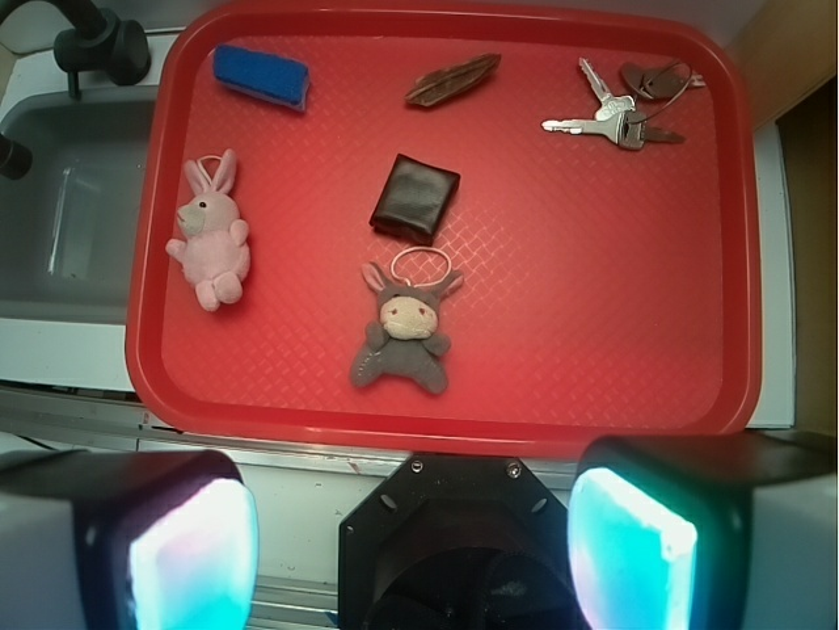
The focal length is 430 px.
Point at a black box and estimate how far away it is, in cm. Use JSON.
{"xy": [414, 197], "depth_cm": 27.5}
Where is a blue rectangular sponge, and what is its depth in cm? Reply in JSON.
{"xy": [262, 76], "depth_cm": 29.5}
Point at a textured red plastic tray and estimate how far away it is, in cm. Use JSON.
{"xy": [631, 353], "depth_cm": 28.2}
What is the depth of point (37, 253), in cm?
30.8
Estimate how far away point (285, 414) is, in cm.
28.2
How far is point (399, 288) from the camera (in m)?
0.279
